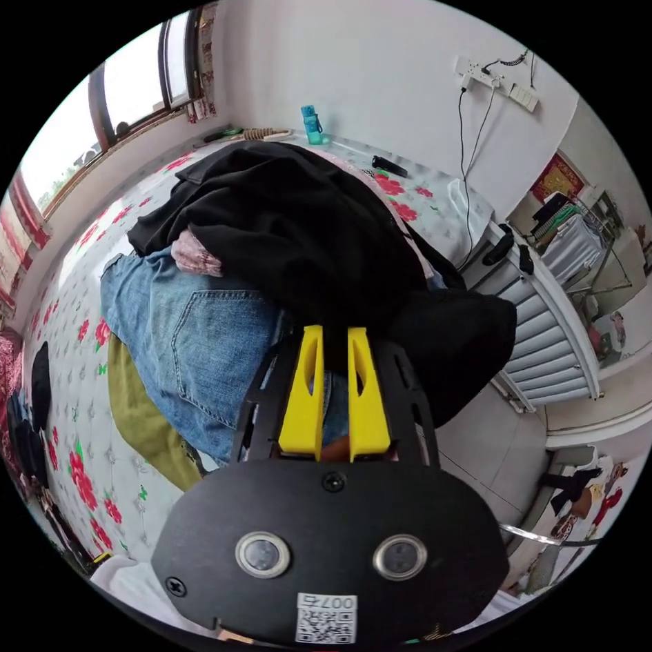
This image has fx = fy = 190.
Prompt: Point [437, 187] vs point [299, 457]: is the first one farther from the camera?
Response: Yes.

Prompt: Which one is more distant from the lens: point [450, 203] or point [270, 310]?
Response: Point [450, 203].

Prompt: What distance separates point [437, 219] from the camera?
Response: 0.567 m.

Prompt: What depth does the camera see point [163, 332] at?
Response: 0.188 m.

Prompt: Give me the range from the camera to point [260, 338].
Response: 0.169 m.

